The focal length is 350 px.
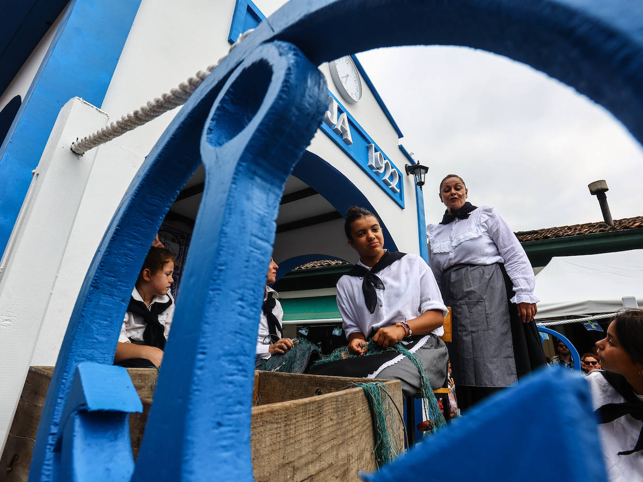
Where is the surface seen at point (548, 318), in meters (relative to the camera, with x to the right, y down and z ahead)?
(3.31, 1.13, 5.25)

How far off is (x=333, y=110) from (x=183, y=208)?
6.91 feet

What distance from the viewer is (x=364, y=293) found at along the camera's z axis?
1.62 metres

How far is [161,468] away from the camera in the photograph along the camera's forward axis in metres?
0.25

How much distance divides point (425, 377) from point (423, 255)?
3.27 m

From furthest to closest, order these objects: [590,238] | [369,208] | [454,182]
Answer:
[590,238] → [369,208] → [454,182]

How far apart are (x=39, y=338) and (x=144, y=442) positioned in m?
1.14

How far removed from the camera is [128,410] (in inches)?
15.8

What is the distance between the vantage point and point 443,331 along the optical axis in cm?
163

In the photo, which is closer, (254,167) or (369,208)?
(254,167)

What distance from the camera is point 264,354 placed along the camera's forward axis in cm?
208

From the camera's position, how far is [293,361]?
6.19ft

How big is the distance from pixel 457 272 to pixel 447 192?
53 cm

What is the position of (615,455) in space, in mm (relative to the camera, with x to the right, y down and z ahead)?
(1172, 858, 1438)

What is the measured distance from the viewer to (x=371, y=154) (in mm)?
3606

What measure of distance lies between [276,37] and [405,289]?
4.46 feet

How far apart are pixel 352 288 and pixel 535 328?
1.01m

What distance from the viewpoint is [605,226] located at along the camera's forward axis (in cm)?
691

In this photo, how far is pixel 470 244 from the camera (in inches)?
77.6

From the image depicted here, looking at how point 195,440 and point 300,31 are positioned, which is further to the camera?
point 300,31

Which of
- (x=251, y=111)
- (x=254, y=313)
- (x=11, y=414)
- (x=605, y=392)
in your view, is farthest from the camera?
(x=605, y=392)

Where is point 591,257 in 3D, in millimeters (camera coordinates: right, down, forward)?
(4511, 278, 6022)
